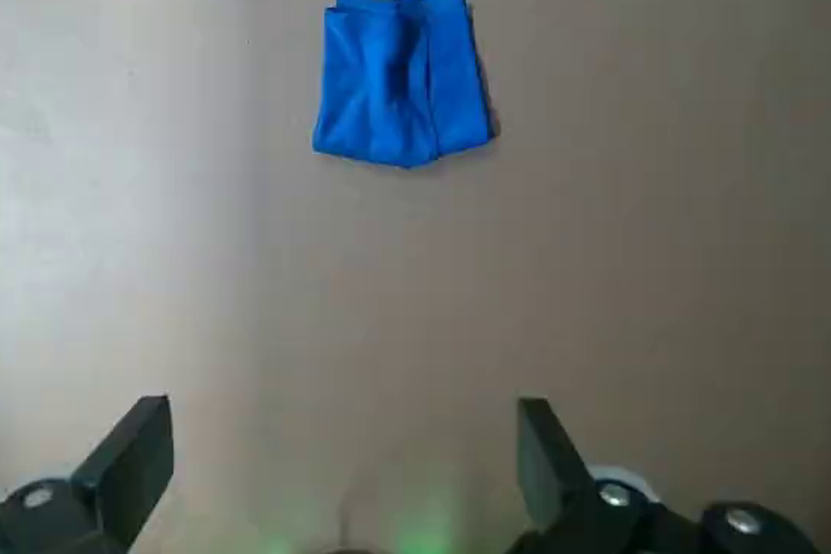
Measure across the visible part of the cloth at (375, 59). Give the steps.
True size: about 13.7 cm
Endpoints: (323, 67), (472, 46)
Apparent size = sqrt((472 - 323)^2 + (67 - 46)^2) = 150 px
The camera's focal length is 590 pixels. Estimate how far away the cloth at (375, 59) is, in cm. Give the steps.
Depth = focal length * true size / apparent size = 590 * 13.7 / 150 = 53.9 cm
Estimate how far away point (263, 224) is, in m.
0.578
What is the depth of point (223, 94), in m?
0.547
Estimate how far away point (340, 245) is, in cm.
58.4
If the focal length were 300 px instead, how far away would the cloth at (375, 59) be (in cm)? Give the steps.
Depth = focal length * true size / apparent size = 300 * 13.7 / 150 = 27.4 cm
